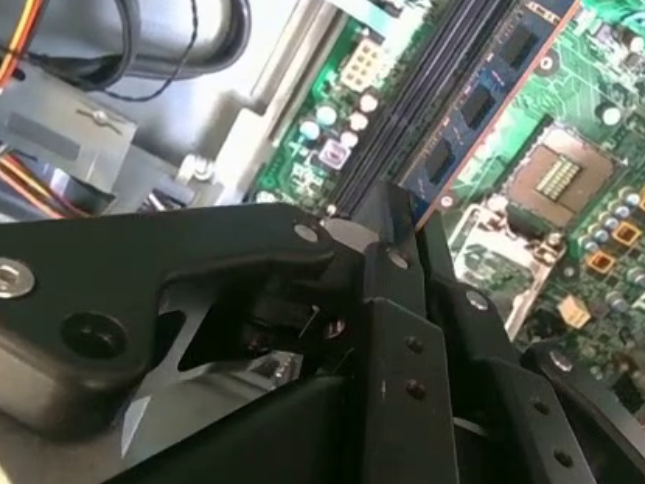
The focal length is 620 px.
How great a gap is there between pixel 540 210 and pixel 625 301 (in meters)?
0.07

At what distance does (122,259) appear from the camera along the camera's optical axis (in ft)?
0.28

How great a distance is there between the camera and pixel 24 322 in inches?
2.68

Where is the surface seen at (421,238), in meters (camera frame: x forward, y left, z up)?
(0.142, -0.023, 0.001)

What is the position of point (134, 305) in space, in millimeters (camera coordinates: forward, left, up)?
(77, 23, -8)

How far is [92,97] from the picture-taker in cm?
23.1

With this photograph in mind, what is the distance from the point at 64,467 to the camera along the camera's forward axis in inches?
2.63

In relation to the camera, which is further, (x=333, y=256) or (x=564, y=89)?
(x=564, y=89)

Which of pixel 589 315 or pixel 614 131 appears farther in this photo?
pixel 589 315

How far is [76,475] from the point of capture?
6.7 centimetres

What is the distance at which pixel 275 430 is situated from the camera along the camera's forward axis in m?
0.08

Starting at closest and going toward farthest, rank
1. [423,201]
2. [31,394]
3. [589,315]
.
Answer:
[31,394], [423,201], [589,315]

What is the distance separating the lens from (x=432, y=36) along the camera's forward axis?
0.24m

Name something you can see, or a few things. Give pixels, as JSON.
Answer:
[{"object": "ram", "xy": [481, 103]}]

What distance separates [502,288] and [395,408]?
0.24 metres

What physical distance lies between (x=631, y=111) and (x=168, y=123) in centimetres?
20.9

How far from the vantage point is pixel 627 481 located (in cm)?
9.1

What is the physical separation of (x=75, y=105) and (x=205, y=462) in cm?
19.5
